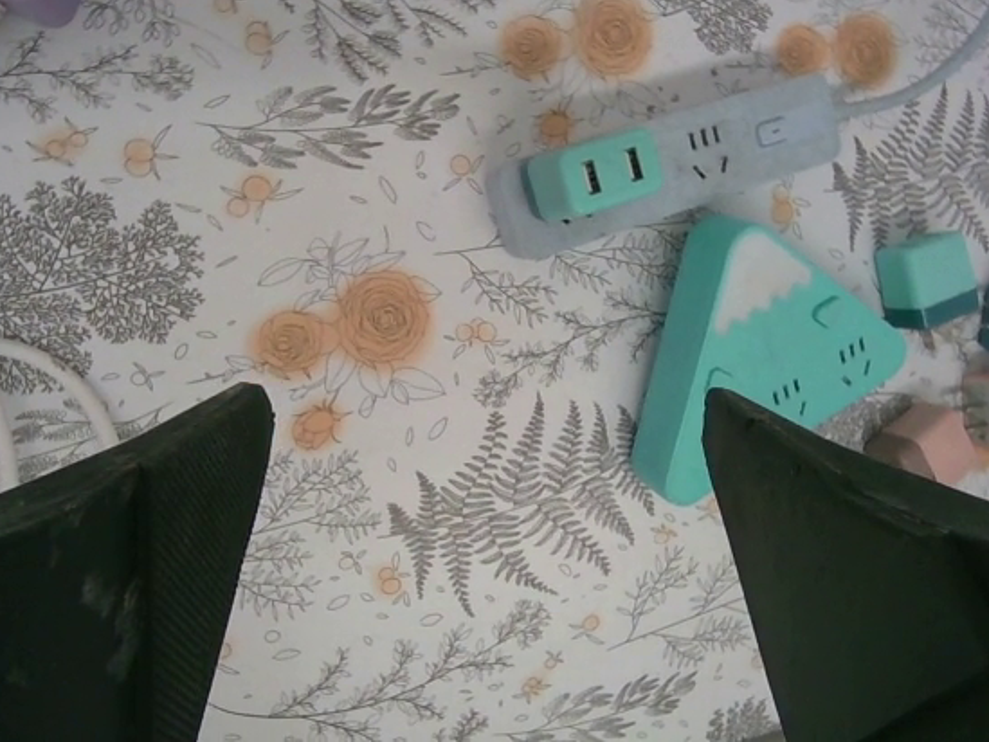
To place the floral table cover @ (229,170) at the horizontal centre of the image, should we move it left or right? Right
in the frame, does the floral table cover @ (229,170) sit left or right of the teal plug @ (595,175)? Left
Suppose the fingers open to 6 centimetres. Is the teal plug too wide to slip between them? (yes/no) No
